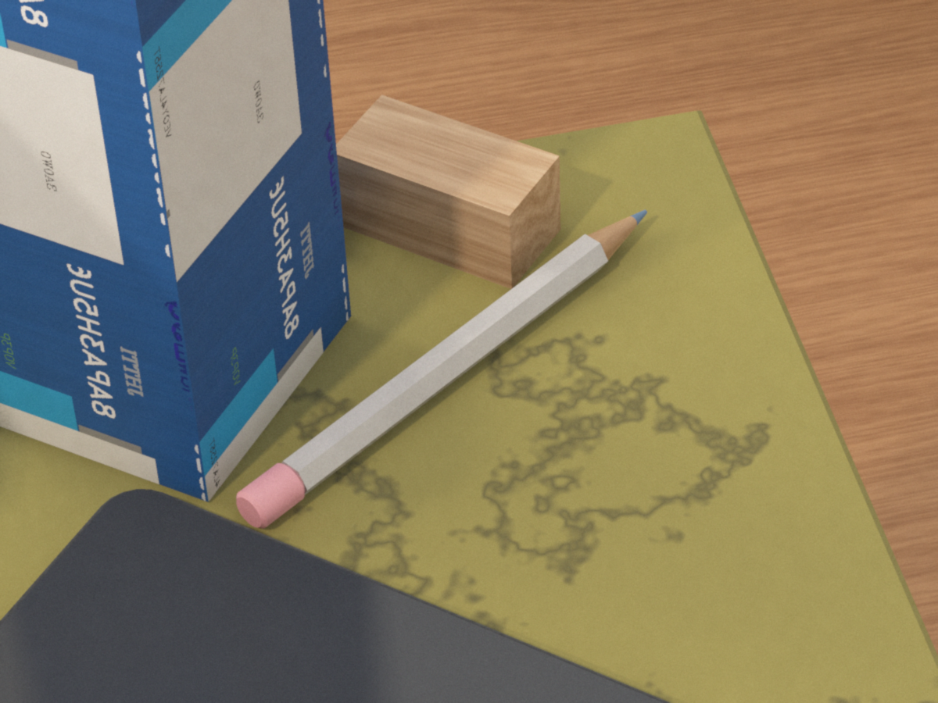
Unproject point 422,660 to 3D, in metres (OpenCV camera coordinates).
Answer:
(-0.011, 0.070, 0.660)

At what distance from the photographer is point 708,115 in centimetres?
174.4

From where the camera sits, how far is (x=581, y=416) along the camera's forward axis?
72.5 centimetres

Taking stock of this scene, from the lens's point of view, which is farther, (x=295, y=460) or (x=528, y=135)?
(x=528, y=135)

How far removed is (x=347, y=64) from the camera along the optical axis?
1792 mm

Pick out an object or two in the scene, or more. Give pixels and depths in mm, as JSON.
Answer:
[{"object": "block", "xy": [449, 190], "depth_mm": 749}]

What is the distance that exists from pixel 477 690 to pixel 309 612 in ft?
0.150

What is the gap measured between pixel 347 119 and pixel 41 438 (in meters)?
1.043

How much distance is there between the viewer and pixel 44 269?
67.7cm

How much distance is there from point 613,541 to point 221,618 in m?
0.096

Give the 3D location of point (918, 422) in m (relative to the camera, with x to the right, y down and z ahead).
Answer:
(0.241, 0.038, 1.555)

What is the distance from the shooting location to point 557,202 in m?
0.767

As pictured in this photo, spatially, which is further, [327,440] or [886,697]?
[327,440]

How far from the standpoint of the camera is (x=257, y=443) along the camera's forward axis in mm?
723

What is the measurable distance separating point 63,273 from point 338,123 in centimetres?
108.4

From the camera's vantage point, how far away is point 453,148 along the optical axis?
761mm

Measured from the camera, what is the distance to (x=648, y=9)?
1.820 m

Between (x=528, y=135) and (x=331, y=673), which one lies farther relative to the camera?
(x=528, y=135)
